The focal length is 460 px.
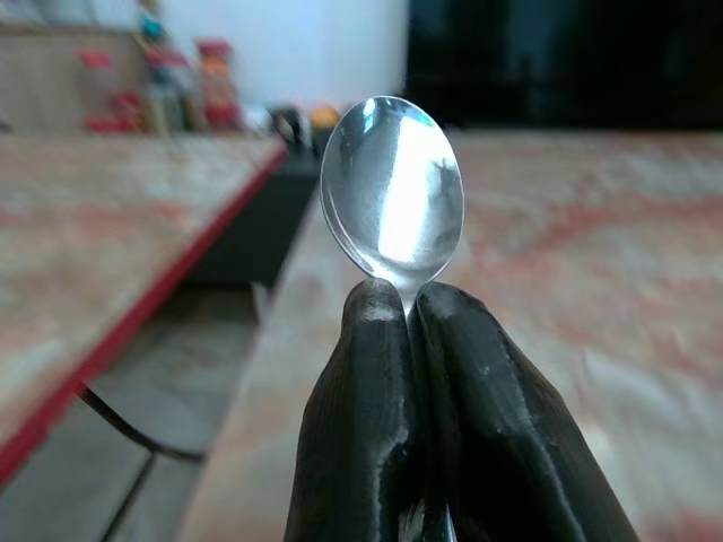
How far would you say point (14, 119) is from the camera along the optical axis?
0.873 metres

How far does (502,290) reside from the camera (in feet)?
1.148

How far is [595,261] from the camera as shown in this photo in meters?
0.400

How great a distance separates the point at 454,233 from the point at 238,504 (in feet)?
0.488

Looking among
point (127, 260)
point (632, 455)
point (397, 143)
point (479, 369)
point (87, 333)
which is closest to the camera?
point (479, 369)

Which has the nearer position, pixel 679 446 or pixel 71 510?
pixel 679 446

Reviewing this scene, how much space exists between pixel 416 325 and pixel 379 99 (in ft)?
0.234

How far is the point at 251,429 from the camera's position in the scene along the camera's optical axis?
22.6 centimetres

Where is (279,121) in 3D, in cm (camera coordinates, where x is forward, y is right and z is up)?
(125.6, -23.5, 41.5)

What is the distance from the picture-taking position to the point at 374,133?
124 millimetres

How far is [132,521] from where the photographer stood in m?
0.837

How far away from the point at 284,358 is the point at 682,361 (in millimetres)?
244

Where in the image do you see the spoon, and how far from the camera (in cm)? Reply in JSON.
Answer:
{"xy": [392, 185], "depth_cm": 12.2}

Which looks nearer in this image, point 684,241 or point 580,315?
point 580,315

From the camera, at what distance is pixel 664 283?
0.365 m

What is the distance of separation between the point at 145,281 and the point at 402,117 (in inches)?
11.82

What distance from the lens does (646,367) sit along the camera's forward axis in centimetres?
27.2

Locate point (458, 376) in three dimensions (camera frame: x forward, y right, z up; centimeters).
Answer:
(6.6, 1.4, -1.5)
